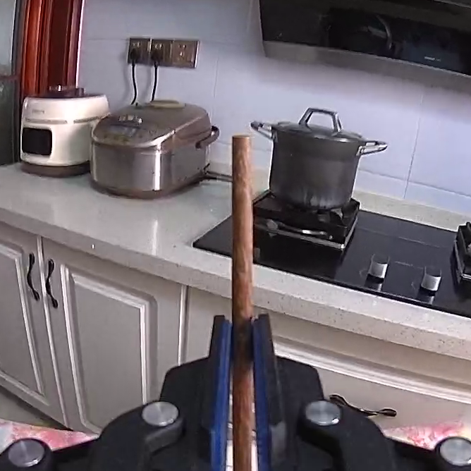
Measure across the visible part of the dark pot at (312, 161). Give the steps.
Actual size ≈ 25.7 cm
Edges: (271, 170), (385, 144)
Size in the image = sqrt((385 - 271)^2 + (170 - 144)^2) = 117 px
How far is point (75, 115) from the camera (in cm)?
110.3
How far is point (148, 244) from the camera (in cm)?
82.8
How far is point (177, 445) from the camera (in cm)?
7.1
